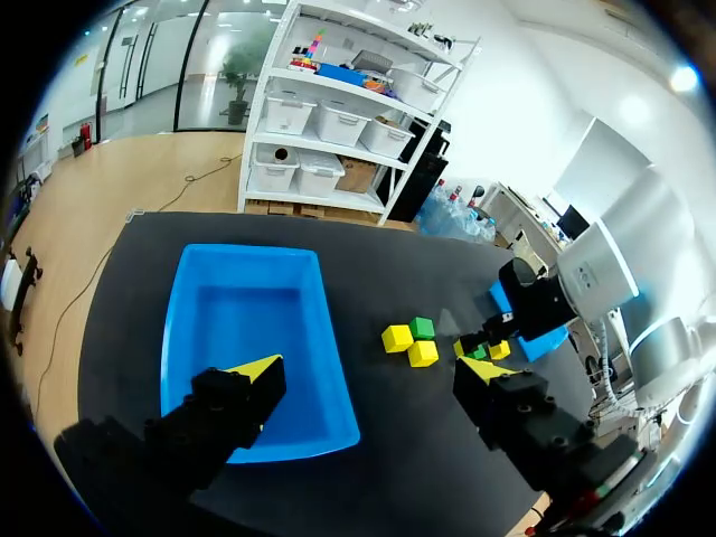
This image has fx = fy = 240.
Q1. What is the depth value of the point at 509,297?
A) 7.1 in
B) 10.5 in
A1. B) 10.5 in

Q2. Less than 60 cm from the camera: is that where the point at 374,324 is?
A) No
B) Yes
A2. B) Yes

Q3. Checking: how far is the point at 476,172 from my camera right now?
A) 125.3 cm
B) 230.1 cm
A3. B) 230.1 cm

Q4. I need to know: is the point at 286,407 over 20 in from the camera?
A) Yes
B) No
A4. B) No

